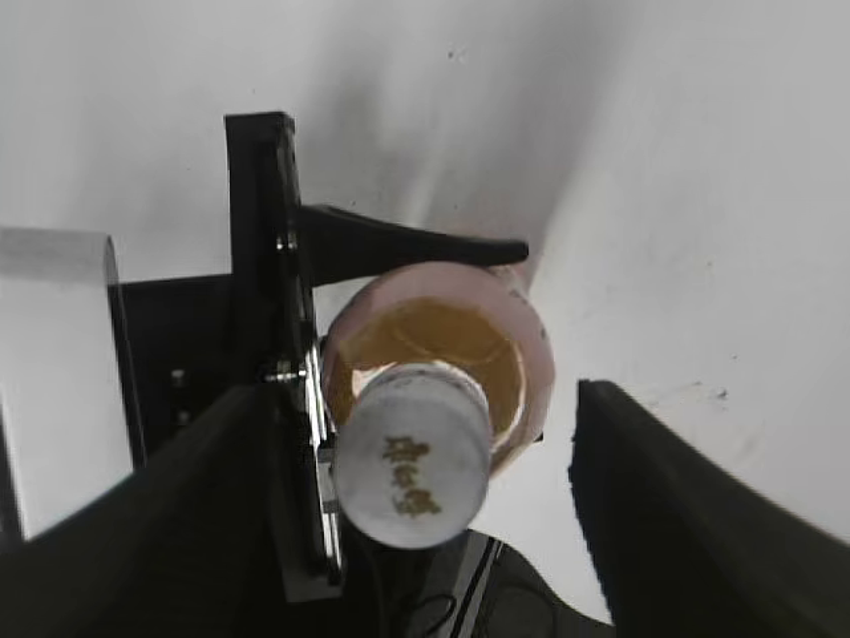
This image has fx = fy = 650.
What's the lateral misalignment of the cap relative to the jaws in centimeters? Reply in plain English.
Best guess: 0.2cm left.
Robot, how far up or down in your own frame do you need to shift to line up with the cap in centimeters? Reply in plain English.
About 0.2cm down.
